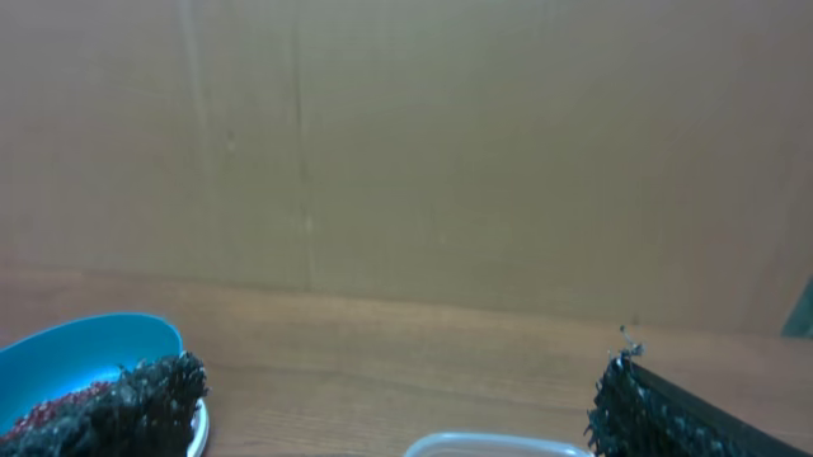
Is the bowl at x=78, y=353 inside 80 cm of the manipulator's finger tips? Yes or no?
Yes
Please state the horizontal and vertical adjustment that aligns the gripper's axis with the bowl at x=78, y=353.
31.2 cm left, 20.1 cm down
